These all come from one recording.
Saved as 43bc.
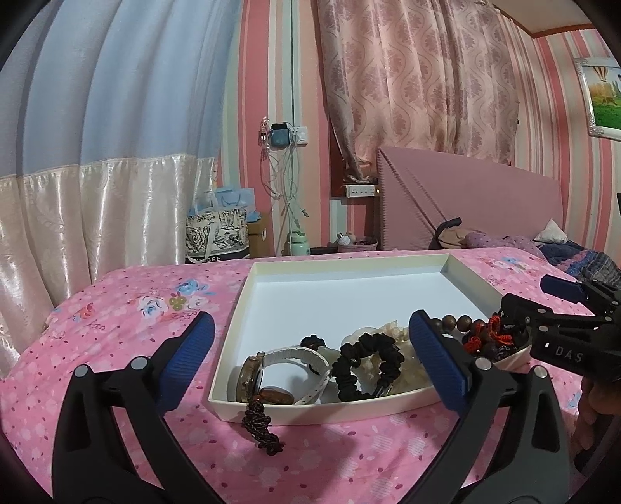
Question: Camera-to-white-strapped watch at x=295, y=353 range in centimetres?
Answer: approx. 19.0 cm

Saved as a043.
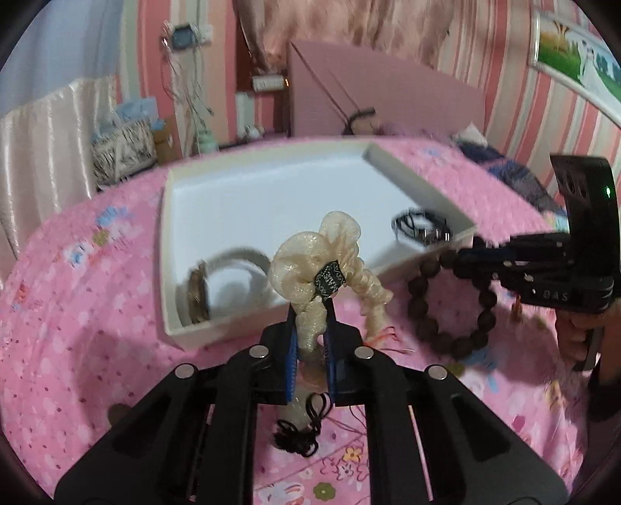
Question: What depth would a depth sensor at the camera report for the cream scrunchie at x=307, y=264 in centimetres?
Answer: approx. 9.9 cm

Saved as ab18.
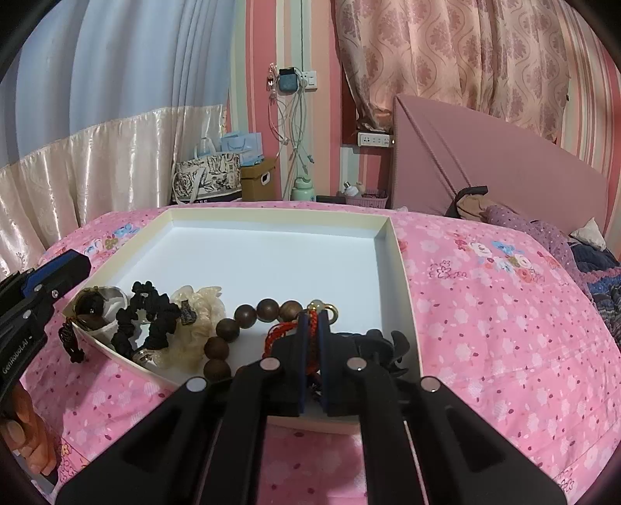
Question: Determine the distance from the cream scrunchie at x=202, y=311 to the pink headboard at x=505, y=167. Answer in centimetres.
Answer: approx. 129.3 cm

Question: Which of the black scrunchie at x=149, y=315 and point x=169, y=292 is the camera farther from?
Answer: point x=169, y=292

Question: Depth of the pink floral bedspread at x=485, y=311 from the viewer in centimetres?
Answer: approx. 17.9 cm

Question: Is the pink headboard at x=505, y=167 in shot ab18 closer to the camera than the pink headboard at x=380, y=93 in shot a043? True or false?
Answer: true

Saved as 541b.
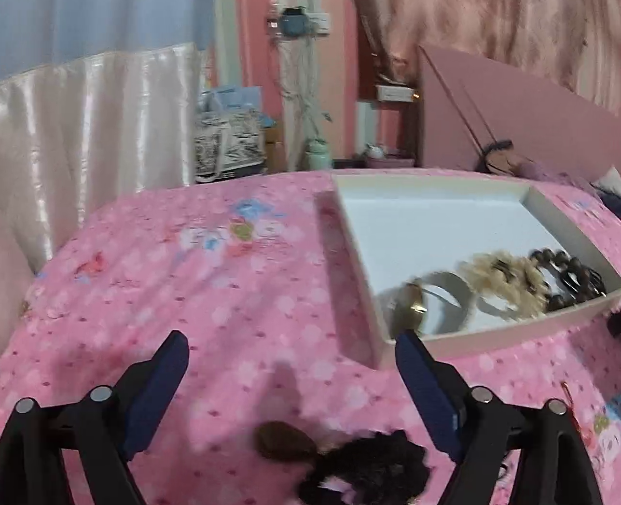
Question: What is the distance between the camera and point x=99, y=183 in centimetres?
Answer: approx. 38.3 cm

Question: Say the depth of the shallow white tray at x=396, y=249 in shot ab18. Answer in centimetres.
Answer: approx. 22.7 cm

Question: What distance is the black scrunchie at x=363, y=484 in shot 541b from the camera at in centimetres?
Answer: approx. 11.0 cm

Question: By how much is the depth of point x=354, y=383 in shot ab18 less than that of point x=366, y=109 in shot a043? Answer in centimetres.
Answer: 102.2 cm

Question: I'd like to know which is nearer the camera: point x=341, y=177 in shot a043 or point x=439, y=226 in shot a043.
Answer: point x=439, y=226 in shot a043

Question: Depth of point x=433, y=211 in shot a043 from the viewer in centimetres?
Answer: approx. 28.6 cm

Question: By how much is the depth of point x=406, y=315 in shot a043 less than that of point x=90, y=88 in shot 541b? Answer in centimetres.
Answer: 11.3 cm

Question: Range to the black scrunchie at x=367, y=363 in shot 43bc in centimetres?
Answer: approx. 18.1 cm

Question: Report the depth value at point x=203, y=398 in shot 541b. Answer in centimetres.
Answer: approx. 16.2 cm

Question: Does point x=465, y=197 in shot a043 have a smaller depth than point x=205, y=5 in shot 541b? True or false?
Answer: true

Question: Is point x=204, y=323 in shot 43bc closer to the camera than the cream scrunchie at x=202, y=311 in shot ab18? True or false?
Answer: true

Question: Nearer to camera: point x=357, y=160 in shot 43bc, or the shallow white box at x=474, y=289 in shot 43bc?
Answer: the shallow white box at x=474, y=289 in shot 43bc

